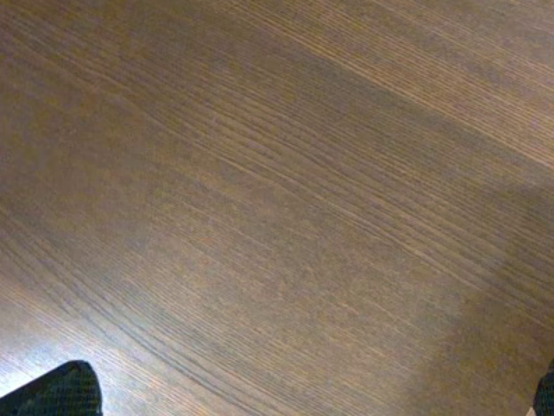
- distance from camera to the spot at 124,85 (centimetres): 40
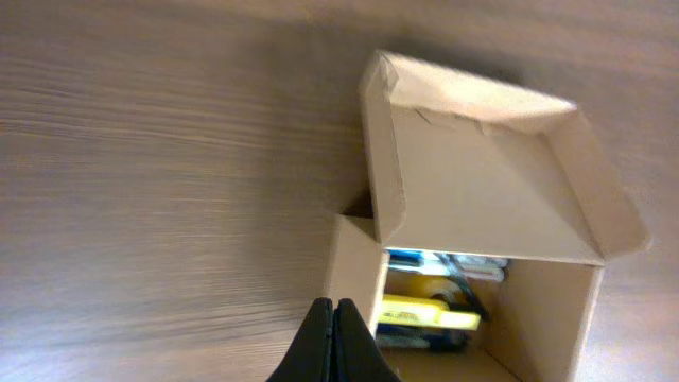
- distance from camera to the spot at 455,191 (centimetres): 26
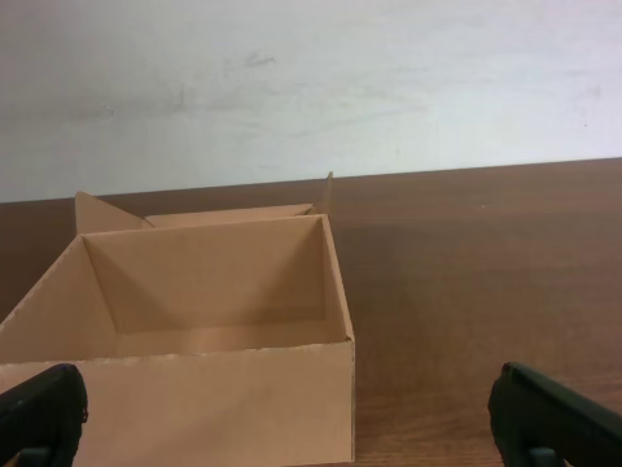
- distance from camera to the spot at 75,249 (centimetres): 30
